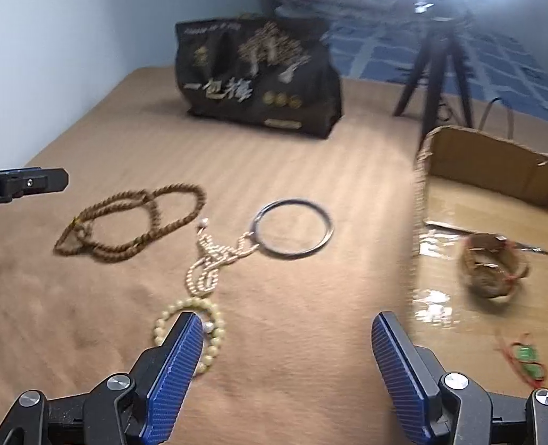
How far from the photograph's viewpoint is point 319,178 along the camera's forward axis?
13.30 inches

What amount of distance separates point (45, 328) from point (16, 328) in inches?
1.76

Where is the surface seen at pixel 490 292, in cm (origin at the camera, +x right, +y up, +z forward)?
(16.6, -5.3, 20.8)

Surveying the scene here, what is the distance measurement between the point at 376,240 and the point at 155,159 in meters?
0.29

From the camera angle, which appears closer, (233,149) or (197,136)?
(233,149)

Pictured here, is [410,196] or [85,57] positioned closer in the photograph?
[410,196]

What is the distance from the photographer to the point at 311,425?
175 mm

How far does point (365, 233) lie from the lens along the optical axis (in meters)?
0.28

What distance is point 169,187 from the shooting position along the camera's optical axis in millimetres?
347

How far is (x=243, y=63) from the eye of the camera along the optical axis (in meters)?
0.39

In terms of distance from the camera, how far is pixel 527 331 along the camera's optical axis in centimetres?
18.5

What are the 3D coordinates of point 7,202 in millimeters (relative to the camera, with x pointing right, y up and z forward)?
(-170, 15, 157)

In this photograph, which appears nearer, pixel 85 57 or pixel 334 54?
pixel 85 57

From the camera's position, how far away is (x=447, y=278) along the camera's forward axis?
0.765ft

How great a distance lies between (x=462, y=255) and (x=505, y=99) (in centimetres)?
48.0

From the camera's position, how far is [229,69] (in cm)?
39.9

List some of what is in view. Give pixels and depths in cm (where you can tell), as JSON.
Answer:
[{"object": "brown bead coil", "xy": [494, 270], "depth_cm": 20.1}, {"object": "pale yellow bead bracelet", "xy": [167, 321]}]

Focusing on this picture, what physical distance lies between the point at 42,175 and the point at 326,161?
284mm
